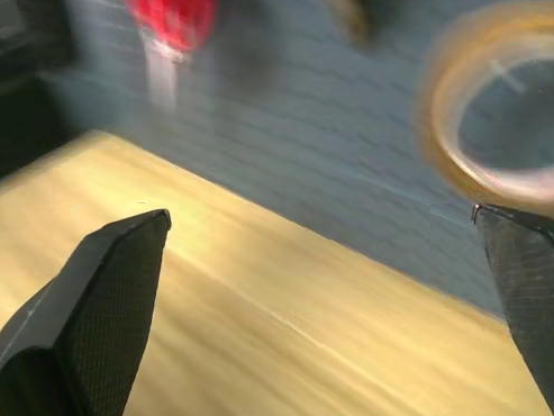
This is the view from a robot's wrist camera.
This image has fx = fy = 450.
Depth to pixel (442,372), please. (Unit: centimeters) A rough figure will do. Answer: 33
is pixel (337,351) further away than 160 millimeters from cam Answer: Yes
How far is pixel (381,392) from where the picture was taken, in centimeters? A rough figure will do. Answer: 33
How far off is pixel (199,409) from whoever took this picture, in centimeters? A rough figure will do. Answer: 34
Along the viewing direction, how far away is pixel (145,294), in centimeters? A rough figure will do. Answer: 9
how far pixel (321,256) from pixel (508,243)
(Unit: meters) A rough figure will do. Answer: 0.32
